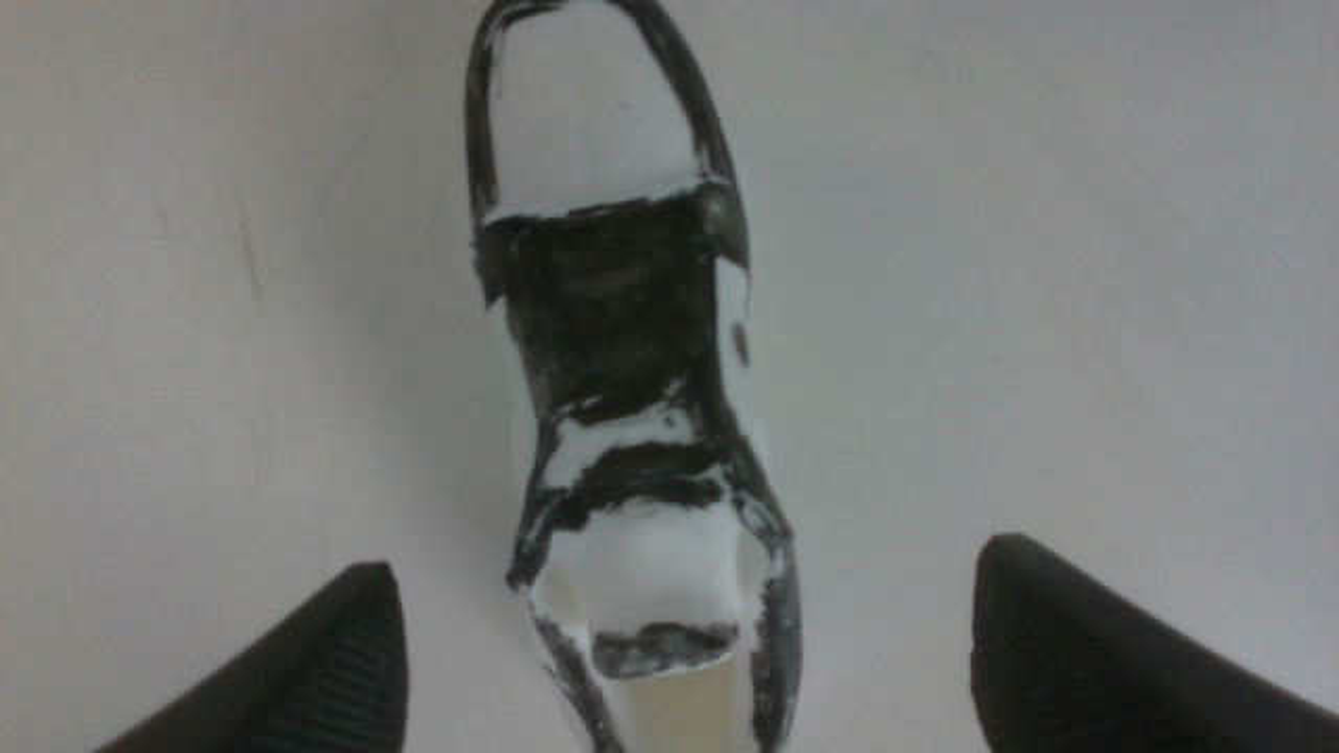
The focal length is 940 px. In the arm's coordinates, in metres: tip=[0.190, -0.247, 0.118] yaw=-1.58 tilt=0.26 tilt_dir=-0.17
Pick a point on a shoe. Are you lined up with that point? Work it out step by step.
Shoe: pixel (653, 578)
Going straight down, the gripper lands at: (696, 547)
Offset right in the image ~ -0.007 m
Offset up in the image ~ -0.004 m
Image right, in the arm's axes = (cos(yaw), sin(yaw)) = (cos(-1.58), sin(-1.58)) = (-0.009, -1.000)
Image up, in the arm's axes = (-sin(yaw), cos(yaw)) = (1.000, -0.009)
Move = offset right * image right + offset up * image up = -0.007 * (-0.009, -1.000) + (-0.004) * (1.000, -0.009) = (-0.004, 0.007) m
Goal = tip + move = (0.190, -0.247) + (-0.004, 0.007) = (0.186, -0.240) m
Length of the move = sqrt((-0.004)**2 + 0.007**2) = 0.008 m
Lined up (within 0.02 m)? 0.008 < 0.02, so yes
